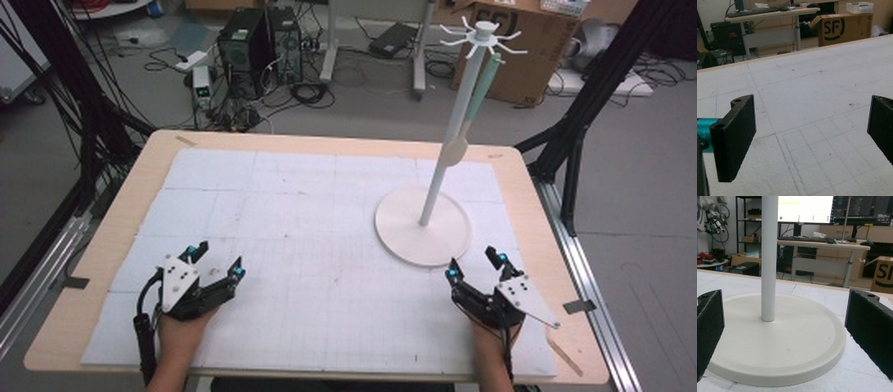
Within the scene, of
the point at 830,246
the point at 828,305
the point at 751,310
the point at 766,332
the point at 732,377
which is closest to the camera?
the point at 732,377

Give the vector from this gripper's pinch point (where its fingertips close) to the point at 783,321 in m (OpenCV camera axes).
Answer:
(-0.007, 0.032, 0.135)

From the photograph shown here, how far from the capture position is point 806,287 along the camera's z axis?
0.423 m

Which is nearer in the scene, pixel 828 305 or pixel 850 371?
pixel 850 371

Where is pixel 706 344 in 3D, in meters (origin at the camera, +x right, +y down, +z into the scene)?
(-0.040, 0.023, 0.074)

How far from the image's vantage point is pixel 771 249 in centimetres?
20.9

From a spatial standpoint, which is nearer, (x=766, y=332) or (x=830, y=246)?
(x=766, y=332)

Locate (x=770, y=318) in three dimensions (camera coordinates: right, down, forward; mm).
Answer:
(-34, 33, 240)

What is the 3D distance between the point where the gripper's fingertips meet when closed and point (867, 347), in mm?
52

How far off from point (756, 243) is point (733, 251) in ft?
1.699

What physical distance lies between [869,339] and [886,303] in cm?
31.7

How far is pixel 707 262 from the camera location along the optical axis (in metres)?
2.587

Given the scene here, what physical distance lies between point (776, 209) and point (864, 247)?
1.391 meters

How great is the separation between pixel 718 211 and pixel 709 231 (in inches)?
20.13

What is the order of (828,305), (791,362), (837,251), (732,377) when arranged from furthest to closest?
1. (837,251)
2. (828,305)
3. (791,362)
4. (732,377)

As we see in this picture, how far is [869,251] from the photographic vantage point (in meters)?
2.413

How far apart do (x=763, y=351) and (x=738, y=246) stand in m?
3.202

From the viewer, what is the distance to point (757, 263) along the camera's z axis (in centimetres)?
191.7

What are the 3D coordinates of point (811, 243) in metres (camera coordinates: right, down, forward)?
(0.127, -0.430, 1.533)

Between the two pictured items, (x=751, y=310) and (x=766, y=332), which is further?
(x=751, y=310)

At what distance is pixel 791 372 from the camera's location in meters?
0.162

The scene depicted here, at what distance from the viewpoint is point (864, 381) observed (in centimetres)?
17.9

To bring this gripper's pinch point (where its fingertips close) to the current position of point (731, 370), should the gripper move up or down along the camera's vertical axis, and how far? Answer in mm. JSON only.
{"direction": "down", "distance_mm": 64}

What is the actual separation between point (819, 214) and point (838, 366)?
171.9 centimetres

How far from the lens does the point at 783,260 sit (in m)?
2.714

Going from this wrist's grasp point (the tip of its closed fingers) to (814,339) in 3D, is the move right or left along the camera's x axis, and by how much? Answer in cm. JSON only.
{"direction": "right", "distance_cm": 3.1}

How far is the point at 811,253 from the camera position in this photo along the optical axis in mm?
2597
